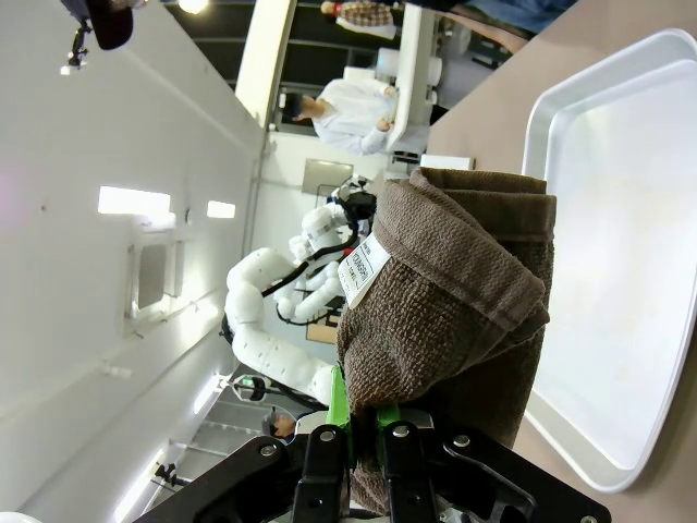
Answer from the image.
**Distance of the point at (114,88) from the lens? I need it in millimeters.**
Around 2073 millimeters.

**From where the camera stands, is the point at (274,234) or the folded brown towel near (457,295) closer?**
The nearer one is the folded brown towel near (457,295).

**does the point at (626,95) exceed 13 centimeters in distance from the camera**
Yes.

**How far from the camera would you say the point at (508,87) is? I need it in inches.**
Maybe 23 inches.

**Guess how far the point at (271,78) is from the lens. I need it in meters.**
Approximately 5.11 meters.

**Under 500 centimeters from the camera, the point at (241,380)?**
Yes.

